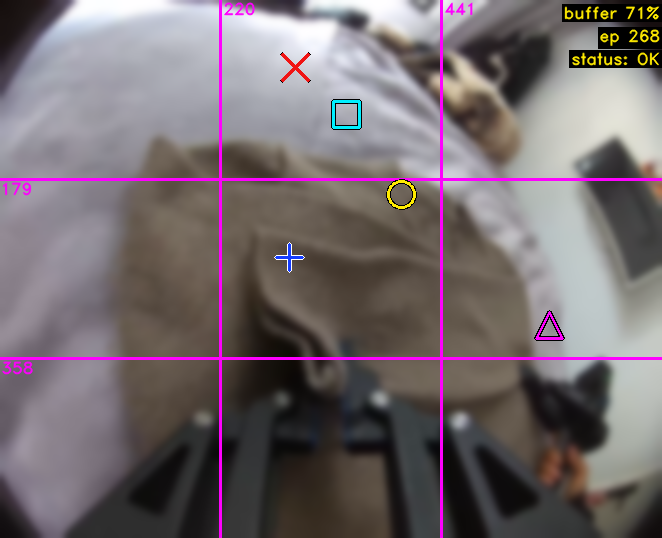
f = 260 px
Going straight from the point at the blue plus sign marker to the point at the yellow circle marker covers 5.0 in.
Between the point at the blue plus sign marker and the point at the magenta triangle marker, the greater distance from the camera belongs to the point at the magenta triangle marker.
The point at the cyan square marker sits 9.1 in from the camera.
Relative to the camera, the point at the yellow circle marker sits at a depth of 7.8 in.
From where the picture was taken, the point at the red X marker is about 8.9 in away.
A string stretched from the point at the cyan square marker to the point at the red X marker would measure 3.9 in.
